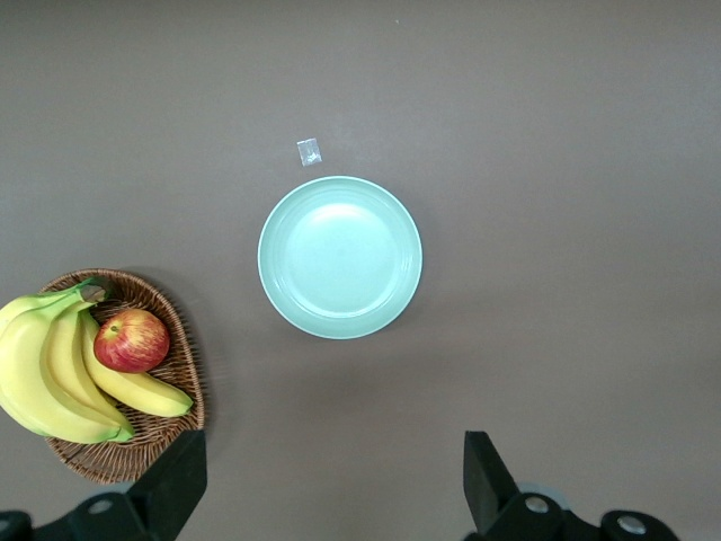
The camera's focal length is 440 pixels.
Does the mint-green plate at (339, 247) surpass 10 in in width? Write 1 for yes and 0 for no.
0
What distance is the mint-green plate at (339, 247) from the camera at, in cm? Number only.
54.5
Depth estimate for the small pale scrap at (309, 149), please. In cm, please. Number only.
53.6
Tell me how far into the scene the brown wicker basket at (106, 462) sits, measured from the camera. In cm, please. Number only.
56.3
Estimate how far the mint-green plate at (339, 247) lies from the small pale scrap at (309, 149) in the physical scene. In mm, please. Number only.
126
